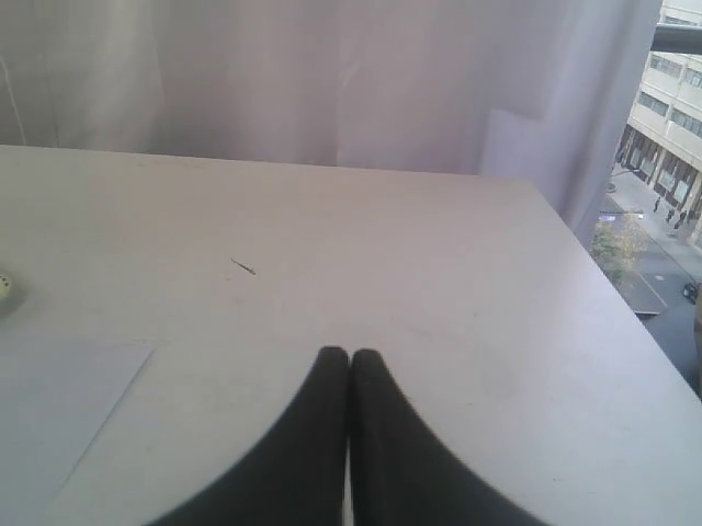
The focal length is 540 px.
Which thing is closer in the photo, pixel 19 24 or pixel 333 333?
pixel 333 333

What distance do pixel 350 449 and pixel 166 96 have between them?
2.435ft

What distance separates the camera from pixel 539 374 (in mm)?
408

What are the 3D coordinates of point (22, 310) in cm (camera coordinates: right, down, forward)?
(-26.7, 5.7, 44.5)

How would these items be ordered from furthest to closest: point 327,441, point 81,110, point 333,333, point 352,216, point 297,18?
1. point 81,110
2. point 297,18
3. point 352,216
4. point 333,333
5. point 327,441

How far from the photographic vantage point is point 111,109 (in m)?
0.767

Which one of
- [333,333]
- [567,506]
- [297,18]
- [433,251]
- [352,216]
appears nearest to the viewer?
[333,333]

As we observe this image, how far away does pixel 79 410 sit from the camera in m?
0.358

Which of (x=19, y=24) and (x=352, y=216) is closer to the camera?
(x=352, y=216)

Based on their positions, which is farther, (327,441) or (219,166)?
(219,166)

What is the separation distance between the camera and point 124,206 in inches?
24.43

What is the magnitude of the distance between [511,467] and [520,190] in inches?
17.80

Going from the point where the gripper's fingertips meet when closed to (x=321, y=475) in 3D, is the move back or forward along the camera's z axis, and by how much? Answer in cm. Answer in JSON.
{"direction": "back", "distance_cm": 5.6}

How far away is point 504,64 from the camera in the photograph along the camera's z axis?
2.409 ft

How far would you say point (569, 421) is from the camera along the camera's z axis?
369 millimetres

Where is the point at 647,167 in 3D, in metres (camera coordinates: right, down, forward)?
(1.468, -0.361, 2.688)

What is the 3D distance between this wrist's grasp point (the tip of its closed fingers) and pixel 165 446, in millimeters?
262

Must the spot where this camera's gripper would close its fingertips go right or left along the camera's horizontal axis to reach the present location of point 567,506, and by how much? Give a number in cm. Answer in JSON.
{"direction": "right", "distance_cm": 12.5}

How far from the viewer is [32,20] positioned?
2.321 ft

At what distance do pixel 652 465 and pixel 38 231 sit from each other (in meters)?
0.572

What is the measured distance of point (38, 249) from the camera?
0.529 metres

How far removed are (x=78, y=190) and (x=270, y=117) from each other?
26.8 cm

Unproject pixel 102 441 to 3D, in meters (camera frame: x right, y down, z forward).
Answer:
(-0.153, 0.124, 0.338)

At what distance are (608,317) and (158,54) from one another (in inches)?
24.72

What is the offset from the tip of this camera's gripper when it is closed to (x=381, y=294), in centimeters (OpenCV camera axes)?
(2.9, 1.7, 37.1)

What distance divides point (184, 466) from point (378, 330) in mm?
182

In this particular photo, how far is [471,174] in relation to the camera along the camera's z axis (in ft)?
2.661
